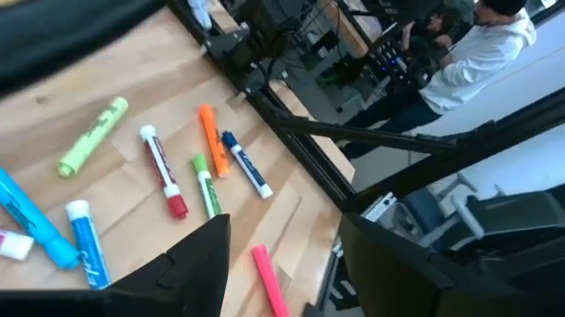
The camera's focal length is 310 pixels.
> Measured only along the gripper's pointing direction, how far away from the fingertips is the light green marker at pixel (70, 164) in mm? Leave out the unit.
182
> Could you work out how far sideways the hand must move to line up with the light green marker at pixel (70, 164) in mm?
left by 192
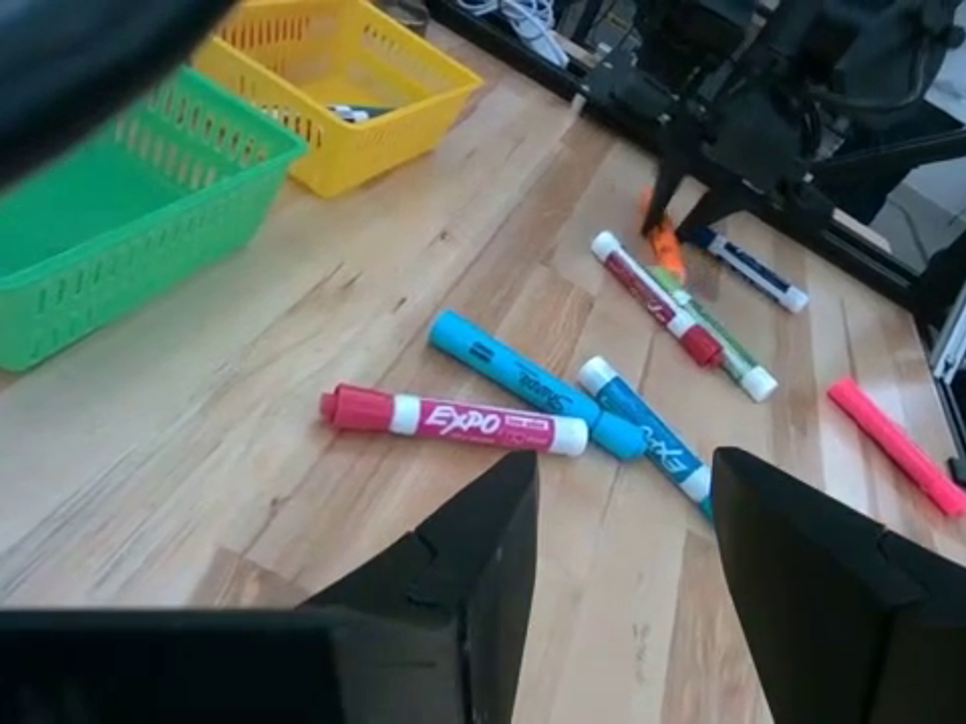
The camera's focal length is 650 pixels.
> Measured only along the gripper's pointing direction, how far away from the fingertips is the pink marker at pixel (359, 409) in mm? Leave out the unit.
148
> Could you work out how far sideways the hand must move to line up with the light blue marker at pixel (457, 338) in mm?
left by 67
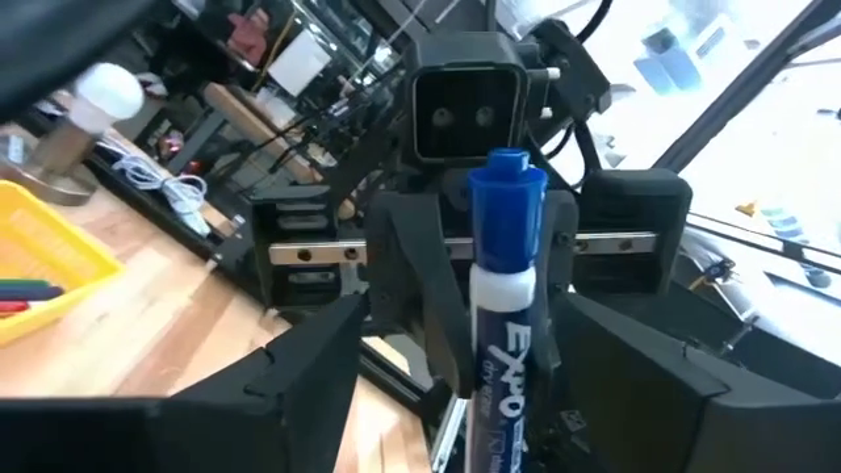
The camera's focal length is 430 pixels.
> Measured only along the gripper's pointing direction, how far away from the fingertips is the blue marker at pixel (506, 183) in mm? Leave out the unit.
6
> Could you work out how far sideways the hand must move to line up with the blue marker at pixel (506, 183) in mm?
right by 10
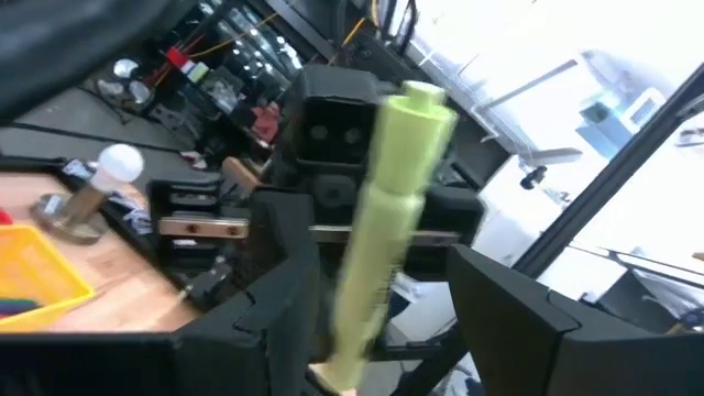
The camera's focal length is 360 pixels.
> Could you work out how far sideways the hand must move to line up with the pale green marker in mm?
right by 5
